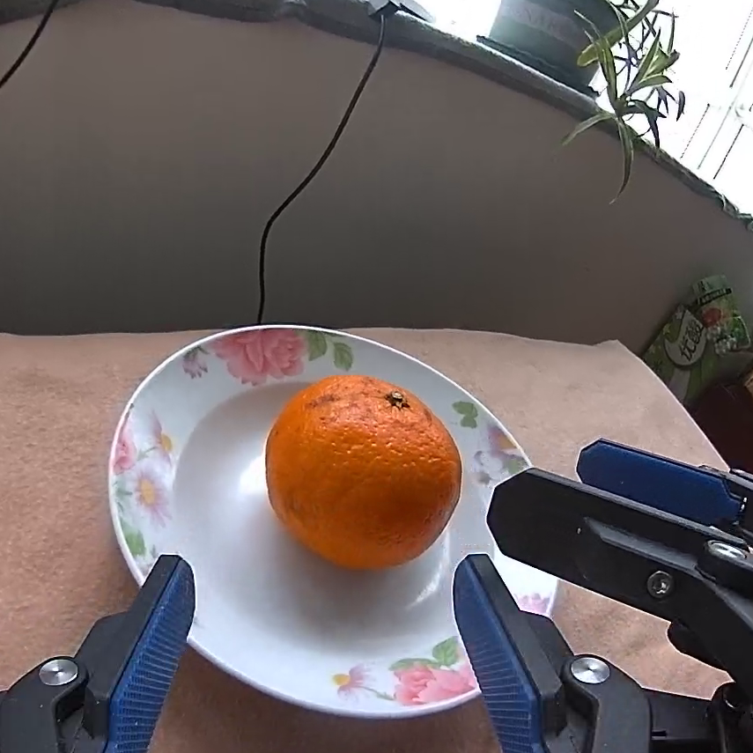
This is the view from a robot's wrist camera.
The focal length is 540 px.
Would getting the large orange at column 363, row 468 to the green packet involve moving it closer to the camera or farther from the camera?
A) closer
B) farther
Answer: B
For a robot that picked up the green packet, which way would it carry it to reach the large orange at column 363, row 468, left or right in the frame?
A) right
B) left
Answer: B
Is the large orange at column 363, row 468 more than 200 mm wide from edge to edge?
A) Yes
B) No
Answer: B
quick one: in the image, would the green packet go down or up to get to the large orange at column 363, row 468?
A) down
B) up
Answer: A
